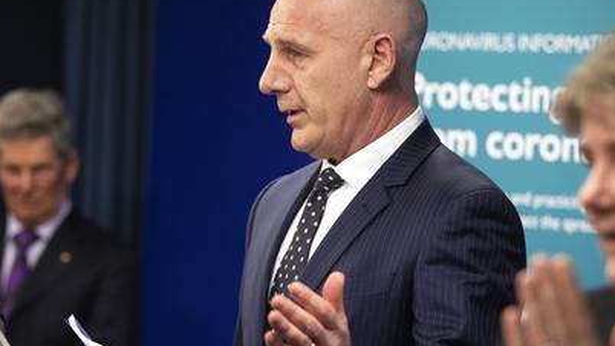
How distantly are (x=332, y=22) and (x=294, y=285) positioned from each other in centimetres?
94

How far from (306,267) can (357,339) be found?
18 centimetres

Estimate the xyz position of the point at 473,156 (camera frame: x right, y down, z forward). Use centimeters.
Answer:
(49, -5, 432)

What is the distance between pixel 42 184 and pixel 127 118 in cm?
82

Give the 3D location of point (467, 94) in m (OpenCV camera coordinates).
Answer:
(0.47, -0.23, 4.32)

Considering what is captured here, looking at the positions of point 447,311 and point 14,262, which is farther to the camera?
point 14,262

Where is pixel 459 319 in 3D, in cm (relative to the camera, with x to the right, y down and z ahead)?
(26, 25, 254)

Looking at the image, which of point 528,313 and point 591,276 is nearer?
point 528,313

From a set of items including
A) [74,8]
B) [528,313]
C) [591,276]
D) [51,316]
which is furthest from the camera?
[74,8]

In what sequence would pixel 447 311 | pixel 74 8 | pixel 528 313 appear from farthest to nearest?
1. pixel 74 8
2. pixel 447 311
3. pixel 528 313

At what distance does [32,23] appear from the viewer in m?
6.05

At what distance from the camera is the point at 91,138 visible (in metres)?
5.87

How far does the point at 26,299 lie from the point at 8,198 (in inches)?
16.3

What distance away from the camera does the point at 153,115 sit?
5.55 metres

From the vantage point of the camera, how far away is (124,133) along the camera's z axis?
5.89 meters

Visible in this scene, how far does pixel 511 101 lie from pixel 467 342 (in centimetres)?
180

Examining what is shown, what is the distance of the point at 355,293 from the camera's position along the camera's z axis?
106 inches

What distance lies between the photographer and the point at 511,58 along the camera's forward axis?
13.9ft

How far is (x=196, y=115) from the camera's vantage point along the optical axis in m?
5.38

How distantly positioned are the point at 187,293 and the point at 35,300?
680 millimetres

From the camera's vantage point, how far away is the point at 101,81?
588 cm

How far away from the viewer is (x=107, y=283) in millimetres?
5005
